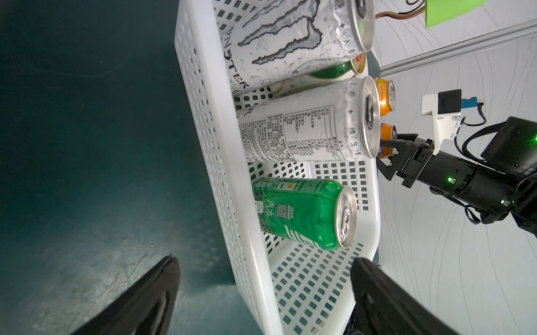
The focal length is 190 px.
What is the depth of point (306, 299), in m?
0.22
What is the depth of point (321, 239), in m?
0.17
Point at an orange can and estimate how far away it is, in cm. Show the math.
Pixel: (384, 85)
Endpoints: (384, 79), (389, 112)
Size in pixels = sqrt((389 - 384)**2 + (112 - 79)**2) = 33 px
Real size ~ 5.6 cm
Depth = focal length * real size / size in pixels = 190 * 5.6 / 33 = 32.2 cm
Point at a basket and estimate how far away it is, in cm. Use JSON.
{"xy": [291, 278], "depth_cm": 24.1}
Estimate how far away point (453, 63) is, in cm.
64.6
